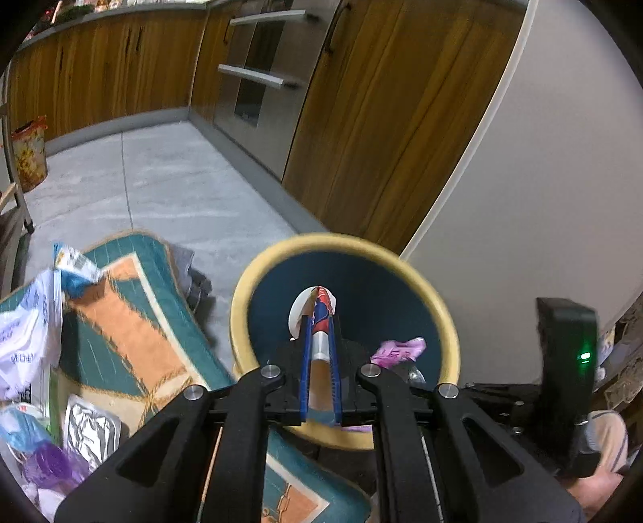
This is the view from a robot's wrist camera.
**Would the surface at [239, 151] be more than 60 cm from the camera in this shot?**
Yes

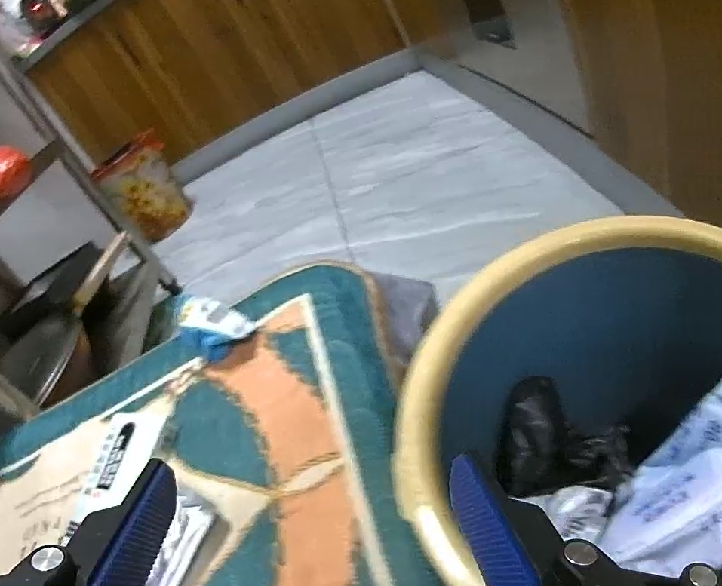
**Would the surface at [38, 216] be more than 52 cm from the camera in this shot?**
Yes

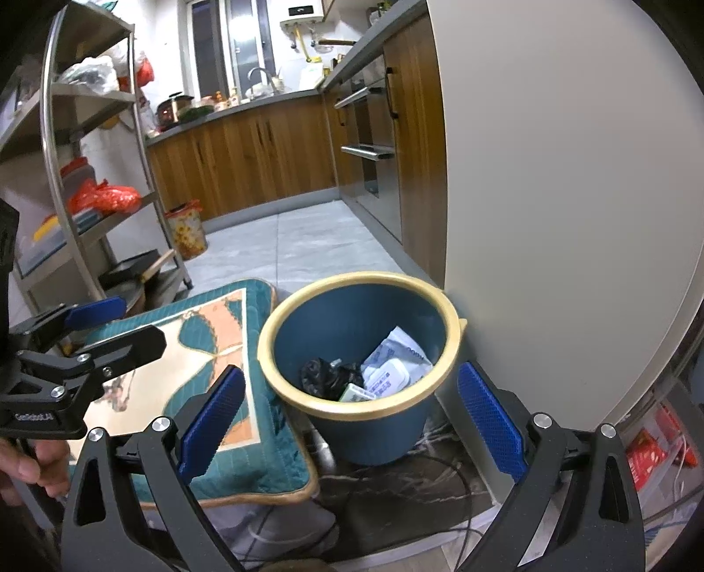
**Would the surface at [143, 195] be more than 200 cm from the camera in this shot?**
No

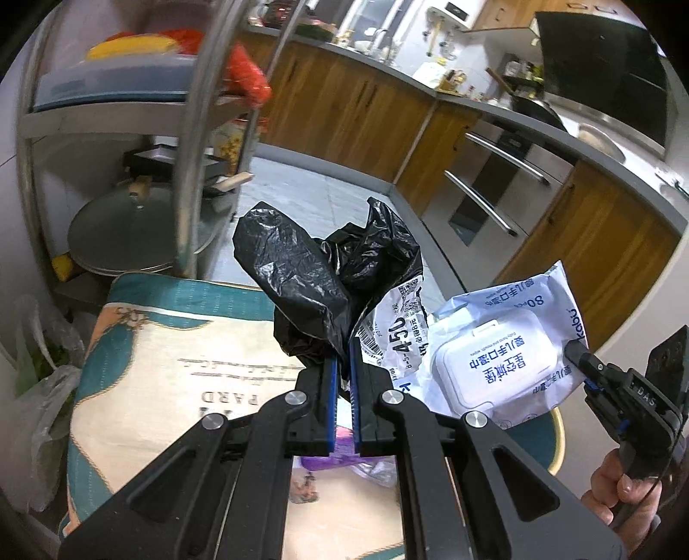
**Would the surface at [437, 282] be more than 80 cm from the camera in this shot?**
Yes

